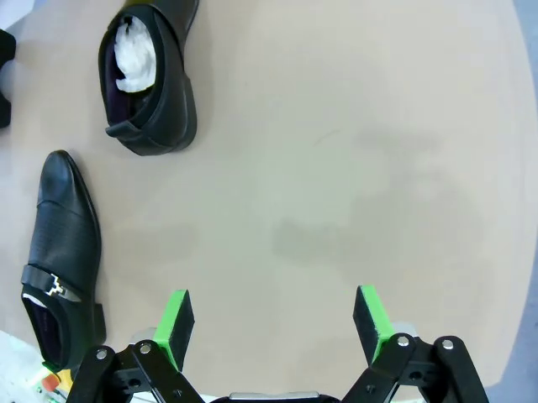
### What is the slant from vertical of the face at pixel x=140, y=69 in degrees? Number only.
56

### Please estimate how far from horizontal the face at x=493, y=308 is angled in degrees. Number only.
0

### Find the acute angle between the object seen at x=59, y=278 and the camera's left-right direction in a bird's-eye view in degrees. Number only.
87

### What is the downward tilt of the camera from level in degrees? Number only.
79

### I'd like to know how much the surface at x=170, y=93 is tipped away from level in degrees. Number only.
84

